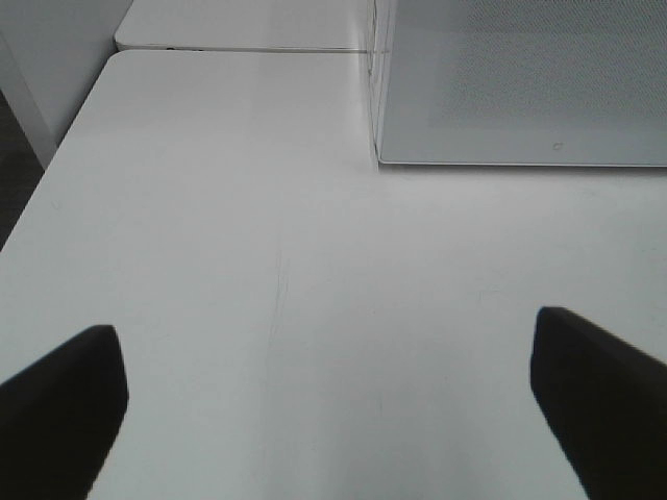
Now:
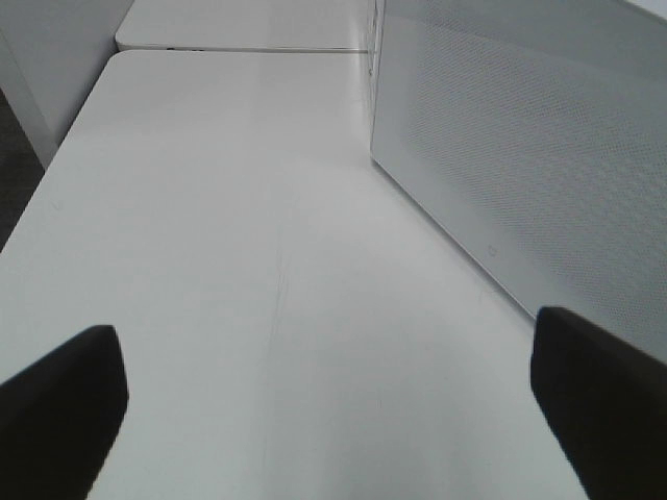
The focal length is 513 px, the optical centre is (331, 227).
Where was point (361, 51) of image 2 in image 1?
[360, 51]
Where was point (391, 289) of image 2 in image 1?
[391, 289]
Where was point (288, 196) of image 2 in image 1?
[287, 196]
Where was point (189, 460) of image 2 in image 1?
[189, 462]
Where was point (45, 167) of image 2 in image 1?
[44, 167]
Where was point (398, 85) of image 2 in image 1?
[398, 86]
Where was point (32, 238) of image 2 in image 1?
[32, 238]
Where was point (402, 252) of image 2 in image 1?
[402, 253]
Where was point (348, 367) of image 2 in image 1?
[348, 368]
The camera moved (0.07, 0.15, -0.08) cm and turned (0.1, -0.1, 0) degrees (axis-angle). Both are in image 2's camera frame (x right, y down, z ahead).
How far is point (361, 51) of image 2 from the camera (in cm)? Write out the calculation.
Match in image 1: (360, 51)
Lens distortion: small
With the camera's turn undone = (360, 51) rotated by (-0.1, 0.1, 0) degrees = (361, 52)
Disparity in y = 52 - 51 = 1 px, too small to triangulate
Estimated depth ≈ 72.4 cm
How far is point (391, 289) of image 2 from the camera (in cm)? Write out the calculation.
Match in image 1: (391, 289)
Lens distortion: small
With the camera's turn undone = (391, 289) rotated by (-0.1, 0.1, 0) degrees = (392, 290)
Disparity in x = 392 - 391 = 1 px, too small to triangulate
Estimated depth ≈ 44.8 cm
